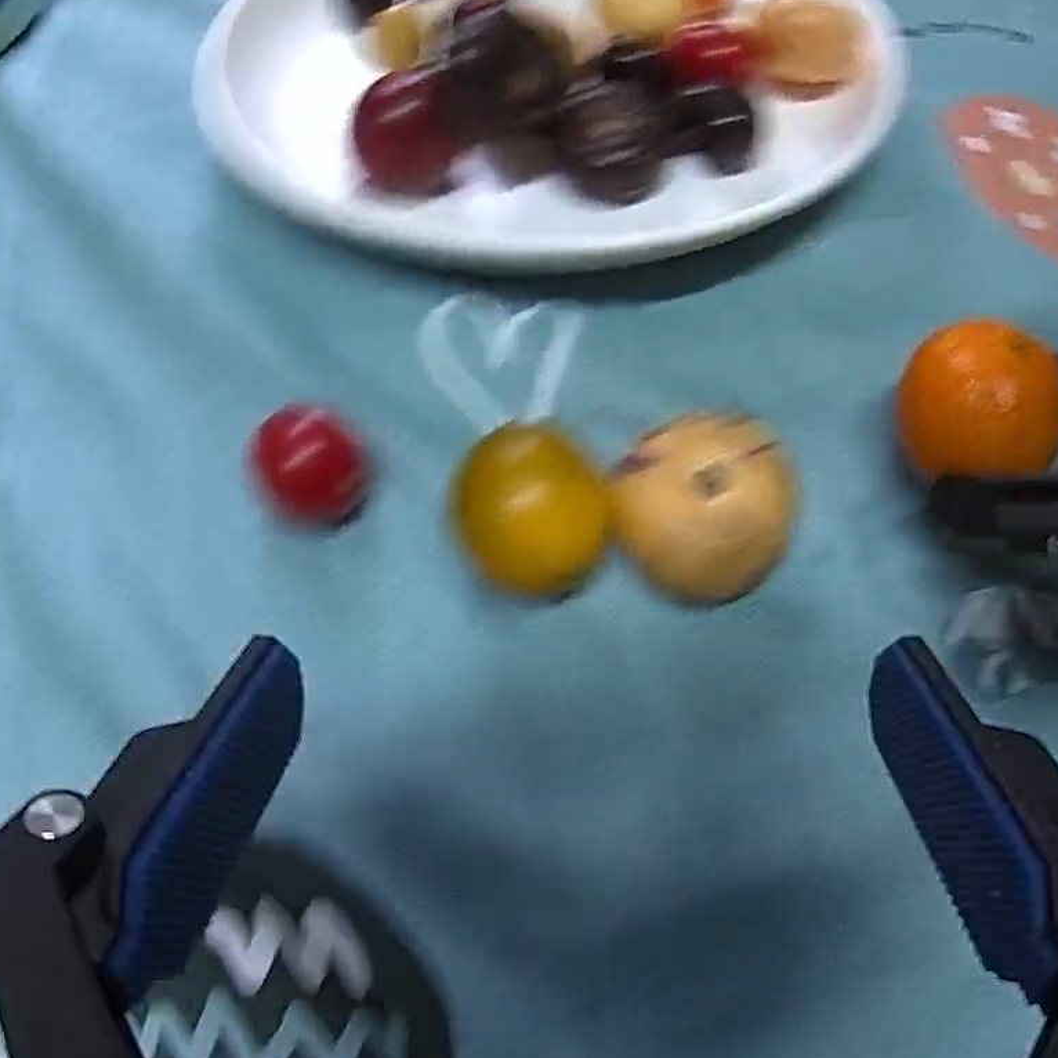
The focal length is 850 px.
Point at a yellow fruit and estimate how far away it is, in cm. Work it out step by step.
Pixel: (532, 515)
Endpoints: (479, 441), (581, 579)
Size in the image = √((581 - 479)² + (579 - 441)²) = 172 px
Actual size ≈ 3.9 cm
Depth = focal length × actual size / size in the image = 850 × 3.9 / 172 = 19.3 cm
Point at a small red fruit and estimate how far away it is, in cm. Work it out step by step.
Pixel: (310, 466)
Endpoints: (265, 420), (355, 510)
Size in the image = √((355 - 265)² + (510 - 420)²) = 127 px
Actual size ≈ 3.2 cm
Depth = focal length × actual size / size in the image = 850 × 3.2 / 127 = 21.4 cm
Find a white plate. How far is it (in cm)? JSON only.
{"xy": [279, 72], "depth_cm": 28.7}
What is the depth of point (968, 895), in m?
0.076
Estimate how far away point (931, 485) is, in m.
0.194
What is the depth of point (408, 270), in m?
0.249
